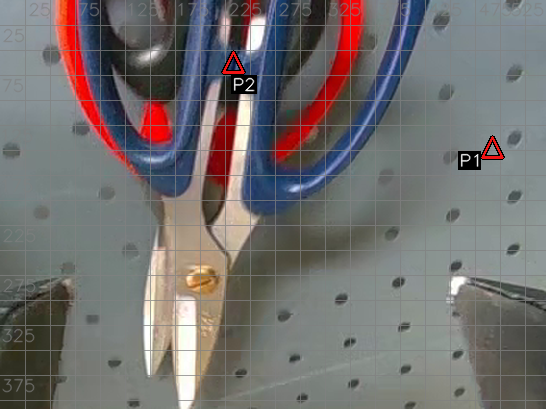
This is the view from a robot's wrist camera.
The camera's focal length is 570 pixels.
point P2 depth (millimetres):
147
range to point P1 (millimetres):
215
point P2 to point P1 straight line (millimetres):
114
